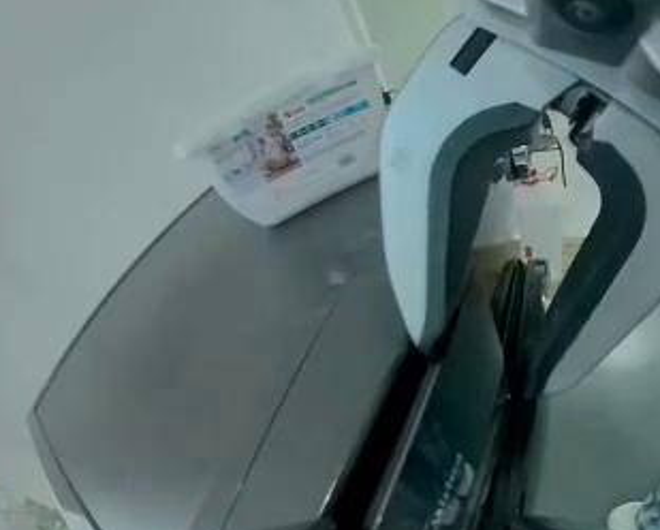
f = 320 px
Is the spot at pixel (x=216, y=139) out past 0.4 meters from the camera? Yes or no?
no
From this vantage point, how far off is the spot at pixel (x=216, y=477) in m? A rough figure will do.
0.13 meters
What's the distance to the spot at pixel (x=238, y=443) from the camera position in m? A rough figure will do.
0.13 meters
